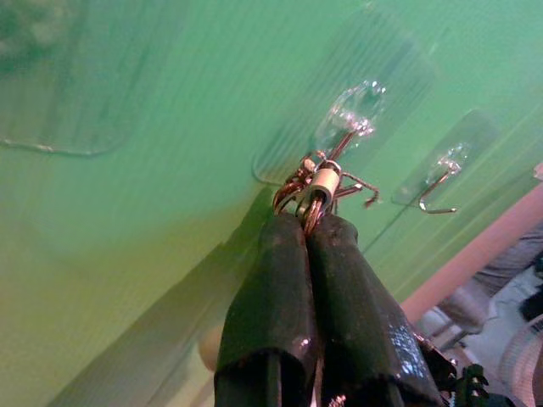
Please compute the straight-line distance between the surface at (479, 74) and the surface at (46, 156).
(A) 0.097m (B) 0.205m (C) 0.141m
C
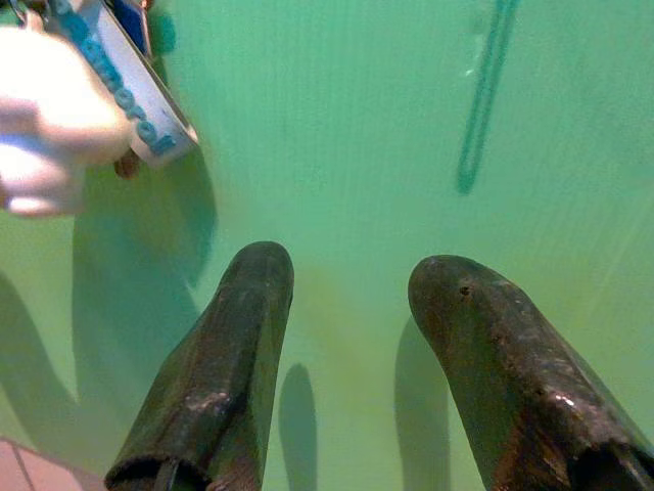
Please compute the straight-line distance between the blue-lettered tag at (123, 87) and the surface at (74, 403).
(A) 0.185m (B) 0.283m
A
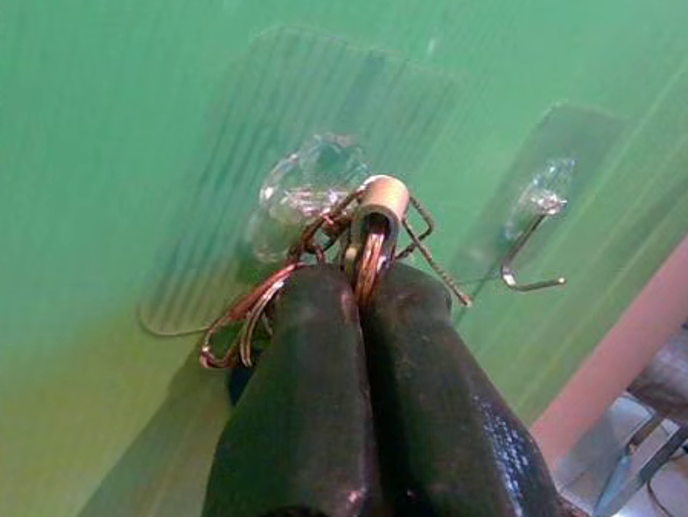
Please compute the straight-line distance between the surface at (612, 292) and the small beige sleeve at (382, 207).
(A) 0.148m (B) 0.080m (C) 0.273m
C
